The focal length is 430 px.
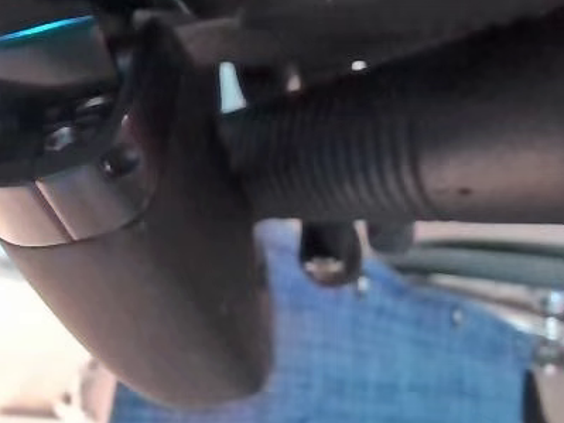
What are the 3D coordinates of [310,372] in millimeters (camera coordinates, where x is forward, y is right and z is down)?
(222, 14, 83)

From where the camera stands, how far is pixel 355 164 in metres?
0.068

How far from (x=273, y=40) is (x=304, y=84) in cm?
2.2

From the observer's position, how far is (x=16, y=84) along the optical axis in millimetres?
56

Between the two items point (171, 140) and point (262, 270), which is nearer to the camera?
point (171, 140)

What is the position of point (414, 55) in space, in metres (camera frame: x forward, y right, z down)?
(0.063, 0.020, -0.023)

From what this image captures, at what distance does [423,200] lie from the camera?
0.066 m

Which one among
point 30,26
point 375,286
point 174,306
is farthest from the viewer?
point 375,286

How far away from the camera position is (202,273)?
0.072 m

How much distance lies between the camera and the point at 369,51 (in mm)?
64

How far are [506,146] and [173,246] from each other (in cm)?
4.9

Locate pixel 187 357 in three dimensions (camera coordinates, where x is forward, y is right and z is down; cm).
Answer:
(8.3, -1.8, 2.8)

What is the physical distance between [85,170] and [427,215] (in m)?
0.051

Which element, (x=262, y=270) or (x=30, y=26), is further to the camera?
(x=262, y=270)

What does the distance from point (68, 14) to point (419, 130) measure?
49 millimetres

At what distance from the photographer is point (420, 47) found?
0.061 metres

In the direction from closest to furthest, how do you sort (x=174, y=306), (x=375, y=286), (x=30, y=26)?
(x=30, y=26) < (x=174, y=306) < (x=375, y=286)

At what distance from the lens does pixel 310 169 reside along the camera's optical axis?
0.072 m

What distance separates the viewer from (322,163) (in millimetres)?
70

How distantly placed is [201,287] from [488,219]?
0.156 feet

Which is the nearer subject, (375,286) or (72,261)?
(72,261)

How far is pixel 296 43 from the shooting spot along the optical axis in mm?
61

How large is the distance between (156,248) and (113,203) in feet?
0.033
